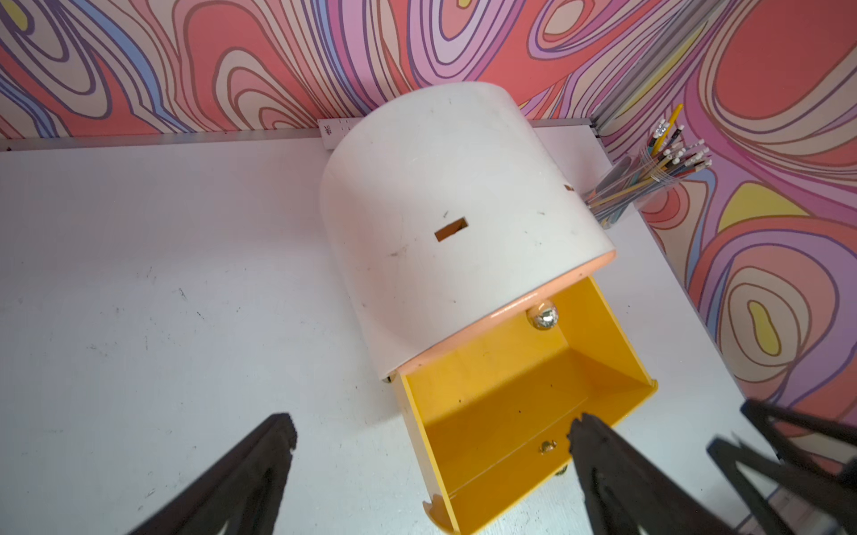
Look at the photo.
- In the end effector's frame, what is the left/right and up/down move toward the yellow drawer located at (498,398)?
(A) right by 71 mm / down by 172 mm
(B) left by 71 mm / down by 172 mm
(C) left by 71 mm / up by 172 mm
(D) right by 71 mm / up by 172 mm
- A
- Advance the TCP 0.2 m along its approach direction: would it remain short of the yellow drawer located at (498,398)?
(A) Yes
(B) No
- B
